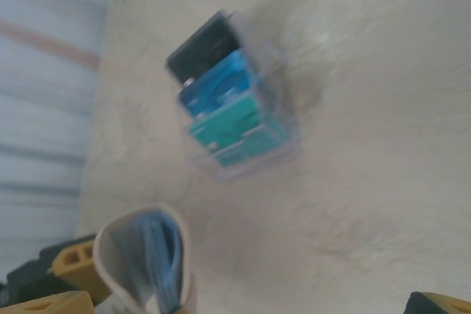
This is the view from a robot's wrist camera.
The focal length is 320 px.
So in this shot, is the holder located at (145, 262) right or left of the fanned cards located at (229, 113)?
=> Left
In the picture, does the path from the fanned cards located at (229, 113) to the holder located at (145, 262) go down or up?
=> Down
